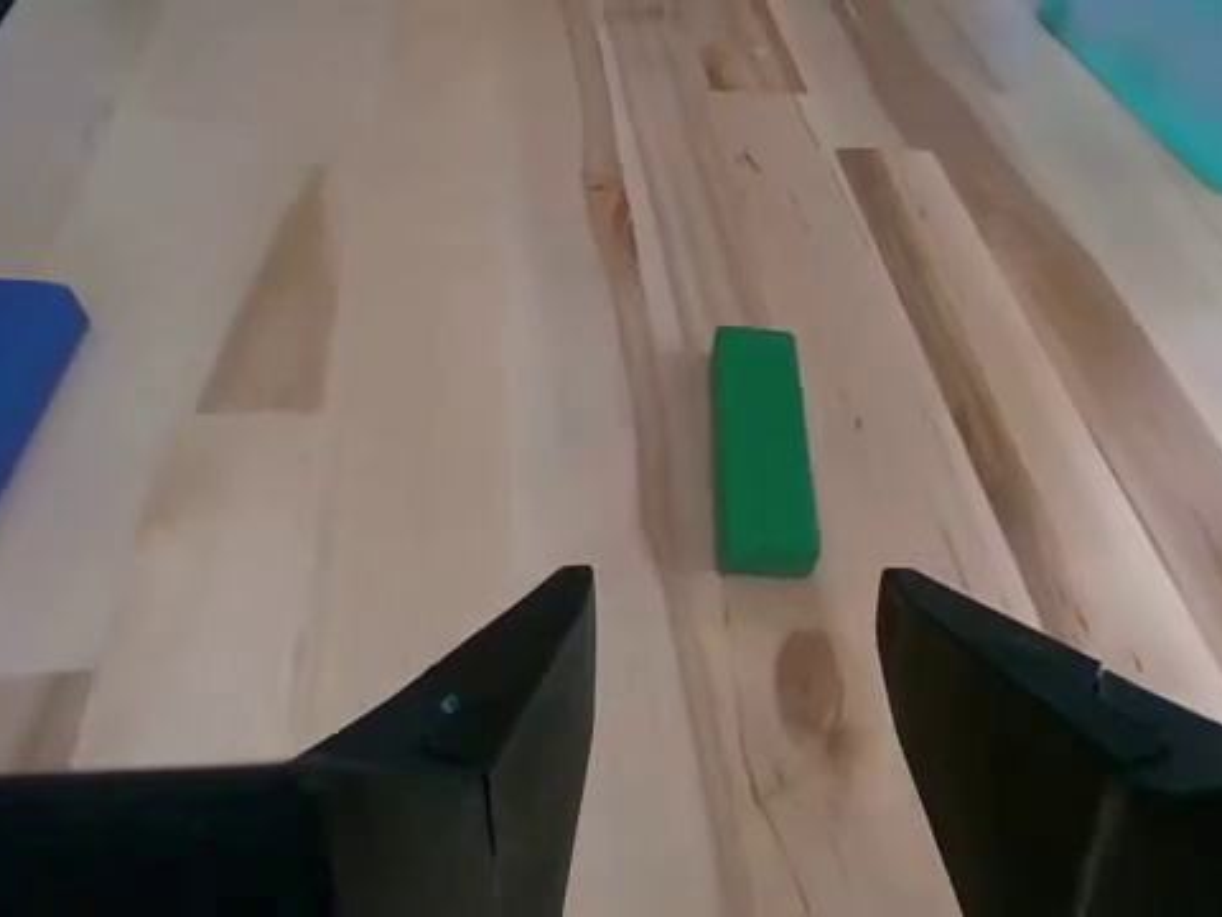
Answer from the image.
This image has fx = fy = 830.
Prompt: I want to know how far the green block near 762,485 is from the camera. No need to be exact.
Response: Close to 21 cm.

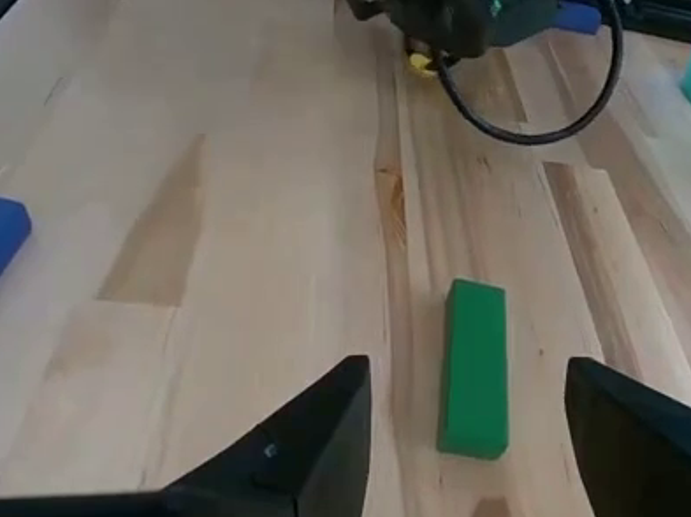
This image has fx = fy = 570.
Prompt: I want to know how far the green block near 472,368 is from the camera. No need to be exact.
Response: Close to 22 cm.

